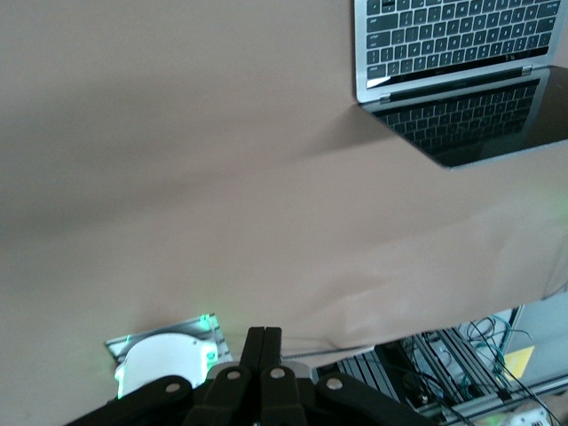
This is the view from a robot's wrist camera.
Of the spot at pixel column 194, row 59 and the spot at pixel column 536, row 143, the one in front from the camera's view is the spot at pixel column 536, row 143.
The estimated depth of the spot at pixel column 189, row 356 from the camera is 60.8 cm.
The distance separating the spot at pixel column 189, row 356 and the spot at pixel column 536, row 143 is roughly 59.1 cm.
